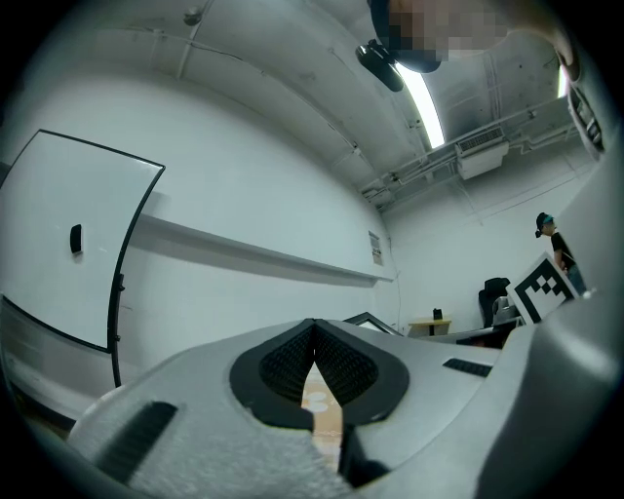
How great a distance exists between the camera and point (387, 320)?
2093mm

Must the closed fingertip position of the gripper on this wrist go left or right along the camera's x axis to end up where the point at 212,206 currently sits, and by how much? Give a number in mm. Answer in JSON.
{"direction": "left", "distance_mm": 613}

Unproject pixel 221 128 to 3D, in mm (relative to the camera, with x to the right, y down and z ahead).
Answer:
(-765, -1019, 935)

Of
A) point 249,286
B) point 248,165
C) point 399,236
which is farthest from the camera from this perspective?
point 399,236

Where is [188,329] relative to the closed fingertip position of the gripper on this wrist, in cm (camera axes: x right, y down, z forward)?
(-70.5, 41.9, 51.5)

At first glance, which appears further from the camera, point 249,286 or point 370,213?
point 370,213

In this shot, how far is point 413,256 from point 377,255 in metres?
0.785

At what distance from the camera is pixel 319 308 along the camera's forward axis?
132.7 cm

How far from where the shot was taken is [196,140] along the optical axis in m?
0.768

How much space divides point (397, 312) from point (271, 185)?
277.5 cm

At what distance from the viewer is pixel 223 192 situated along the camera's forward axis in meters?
0.854

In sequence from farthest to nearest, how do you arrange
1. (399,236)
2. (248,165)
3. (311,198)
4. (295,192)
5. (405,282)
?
(399,236)
(405,282)
(311,198)
(295,192)
(248,165)

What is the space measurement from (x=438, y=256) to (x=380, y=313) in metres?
1.363

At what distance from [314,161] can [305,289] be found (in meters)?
1.583

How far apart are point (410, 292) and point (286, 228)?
238.9 cm

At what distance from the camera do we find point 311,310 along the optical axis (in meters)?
1.261

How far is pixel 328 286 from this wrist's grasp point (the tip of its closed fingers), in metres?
1.436

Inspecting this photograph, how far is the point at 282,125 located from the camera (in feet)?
4.869

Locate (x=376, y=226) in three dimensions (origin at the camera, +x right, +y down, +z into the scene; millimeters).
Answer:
(1209, -379, 2576)

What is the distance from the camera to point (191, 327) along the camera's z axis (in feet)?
2.102

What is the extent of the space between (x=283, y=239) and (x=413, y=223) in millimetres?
2583

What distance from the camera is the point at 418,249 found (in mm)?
2290

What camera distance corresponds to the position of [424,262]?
216.6 centimetres

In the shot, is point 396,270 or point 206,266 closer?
point 206,266

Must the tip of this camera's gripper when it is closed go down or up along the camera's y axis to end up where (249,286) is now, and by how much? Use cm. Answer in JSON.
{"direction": "down", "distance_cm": 21.9}

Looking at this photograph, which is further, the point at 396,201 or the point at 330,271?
the point at 396,201

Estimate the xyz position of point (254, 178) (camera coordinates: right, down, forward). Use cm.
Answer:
(-44.4, -53.7, 105.5)
